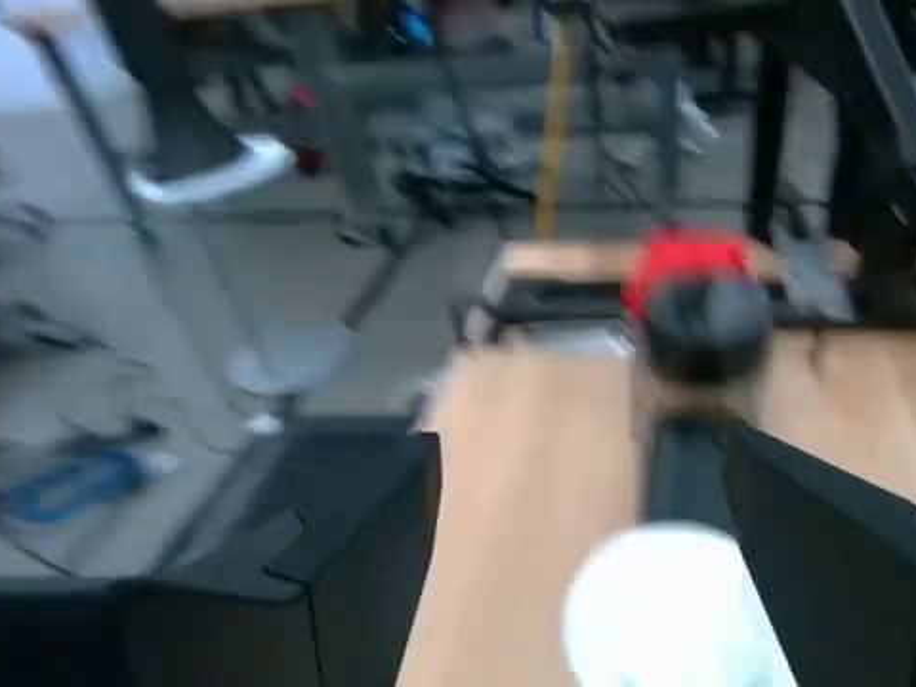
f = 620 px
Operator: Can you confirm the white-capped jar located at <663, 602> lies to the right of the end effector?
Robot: Yes.
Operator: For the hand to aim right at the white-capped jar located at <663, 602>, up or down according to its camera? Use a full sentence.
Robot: In the camera picture, the jaws need to travel toward the white-capped jar located at <663, 602> by going down.
